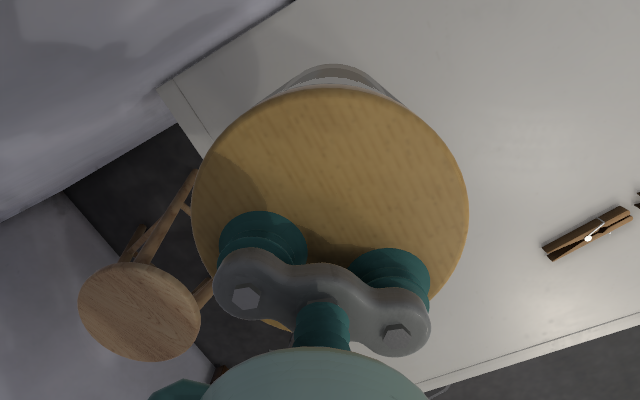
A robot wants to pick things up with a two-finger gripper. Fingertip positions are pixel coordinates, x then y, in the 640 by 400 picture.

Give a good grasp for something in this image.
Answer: [[575, 218], [592, 247]]

